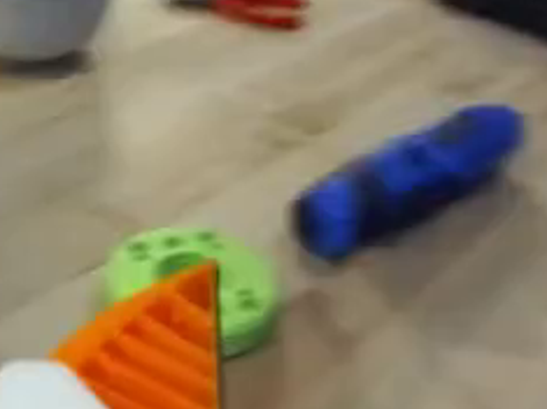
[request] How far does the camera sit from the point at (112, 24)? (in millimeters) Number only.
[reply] 734
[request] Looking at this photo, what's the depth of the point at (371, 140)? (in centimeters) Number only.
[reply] 61.6
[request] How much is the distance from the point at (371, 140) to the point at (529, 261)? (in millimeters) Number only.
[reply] 153
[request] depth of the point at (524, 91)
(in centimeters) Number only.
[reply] 72.1
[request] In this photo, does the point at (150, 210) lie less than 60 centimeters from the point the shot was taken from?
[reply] yep
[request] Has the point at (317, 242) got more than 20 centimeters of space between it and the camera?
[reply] yep
